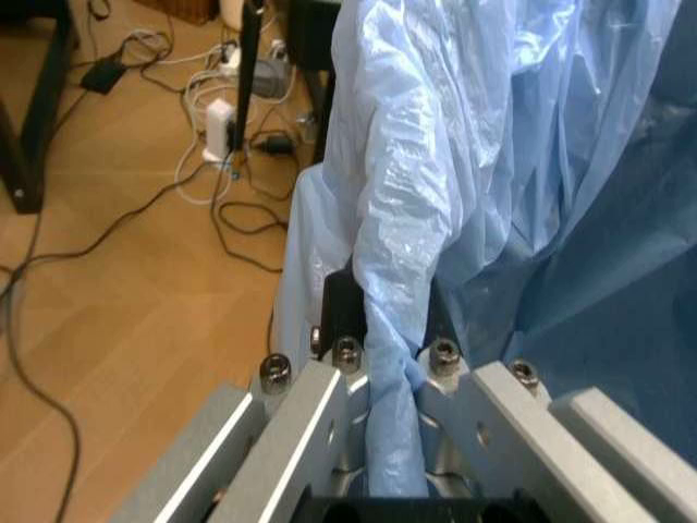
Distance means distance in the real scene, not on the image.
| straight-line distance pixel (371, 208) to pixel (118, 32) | 1.85 meters |
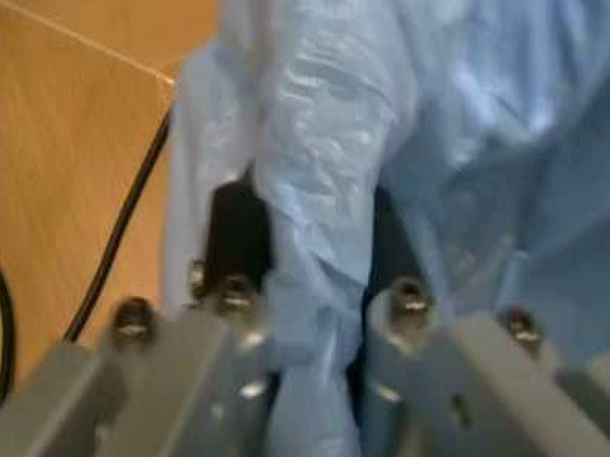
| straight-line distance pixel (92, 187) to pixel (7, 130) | 0.07 meters |
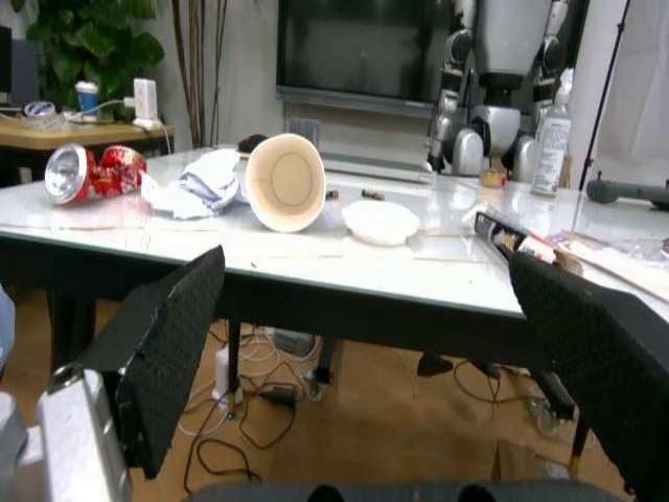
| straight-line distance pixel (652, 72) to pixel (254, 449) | 2.28 meters |
